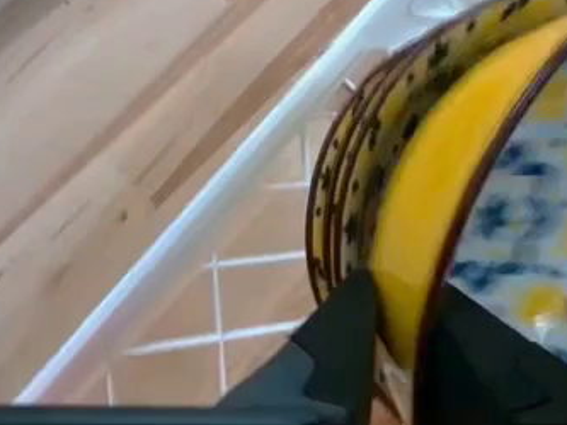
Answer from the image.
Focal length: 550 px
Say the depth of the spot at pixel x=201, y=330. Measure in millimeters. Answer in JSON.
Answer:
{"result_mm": 332}
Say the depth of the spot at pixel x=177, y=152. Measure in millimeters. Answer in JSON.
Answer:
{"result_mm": 329}
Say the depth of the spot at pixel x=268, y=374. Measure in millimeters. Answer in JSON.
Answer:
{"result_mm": 65}
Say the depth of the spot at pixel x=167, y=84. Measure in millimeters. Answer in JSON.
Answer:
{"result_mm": 327}
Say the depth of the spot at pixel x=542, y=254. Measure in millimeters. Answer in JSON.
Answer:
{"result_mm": 139}
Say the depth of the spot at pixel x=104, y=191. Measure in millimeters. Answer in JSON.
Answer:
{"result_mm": 320}
